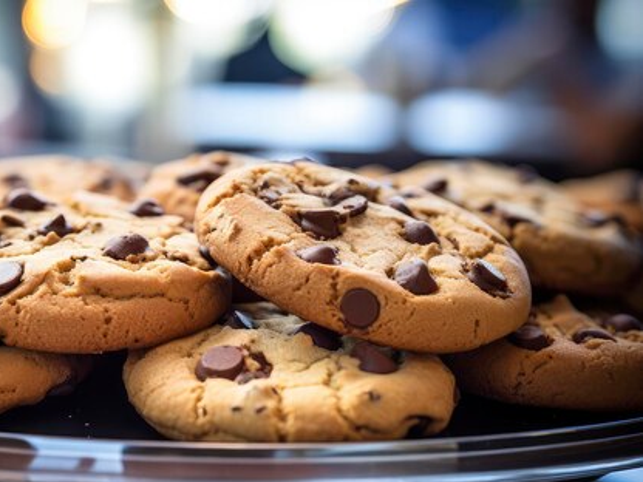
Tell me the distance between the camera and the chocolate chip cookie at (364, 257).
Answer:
Approximately 29.9 centimetres.
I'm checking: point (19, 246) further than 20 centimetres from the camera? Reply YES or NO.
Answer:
YES.
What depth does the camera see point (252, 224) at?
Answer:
Approximately 29.9 centimetres.
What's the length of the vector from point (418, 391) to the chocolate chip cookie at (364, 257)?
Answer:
Approximately 3.8 centimetres.
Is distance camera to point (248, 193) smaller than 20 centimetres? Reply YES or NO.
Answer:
NO.
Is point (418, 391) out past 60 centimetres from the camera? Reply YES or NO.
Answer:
NO.
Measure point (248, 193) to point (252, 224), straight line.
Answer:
Approximately 1.6 centimetres.
